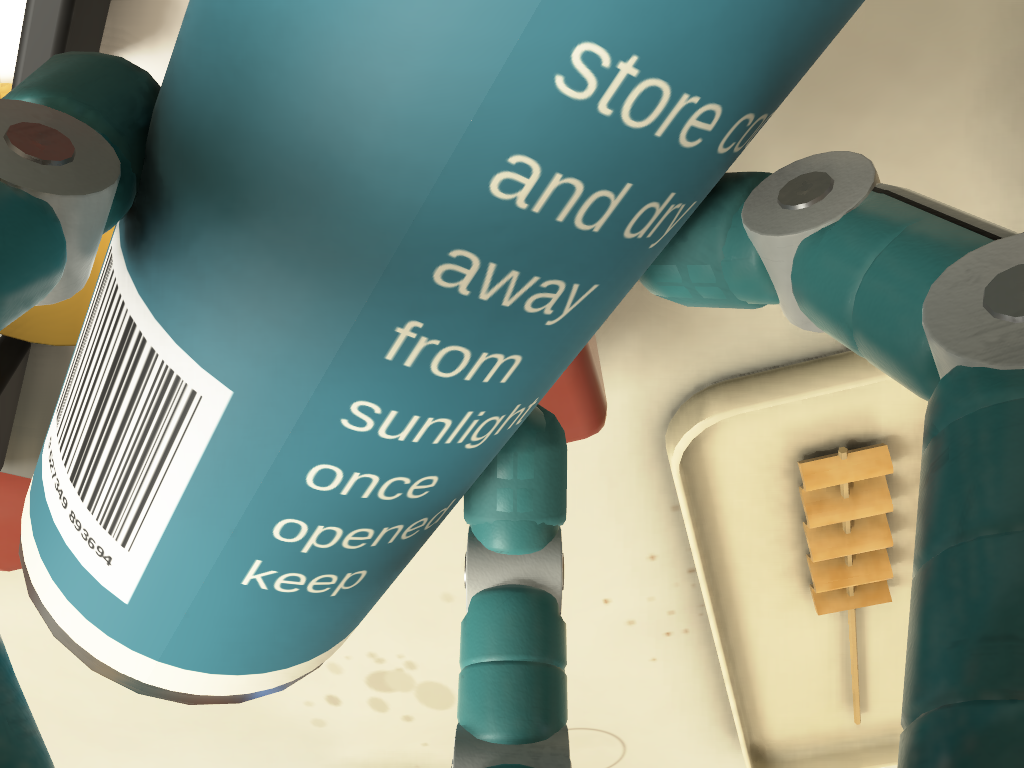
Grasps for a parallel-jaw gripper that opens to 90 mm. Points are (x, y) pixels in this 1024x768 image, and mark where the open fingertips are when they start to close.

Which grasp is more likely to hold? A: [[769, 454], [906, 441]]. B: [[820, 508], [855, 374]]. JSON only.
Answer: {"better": "A", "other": "blocked"}

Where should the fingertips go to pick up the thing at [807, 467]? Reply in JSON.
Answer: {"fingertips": [[773, 465], [903, 439]]}

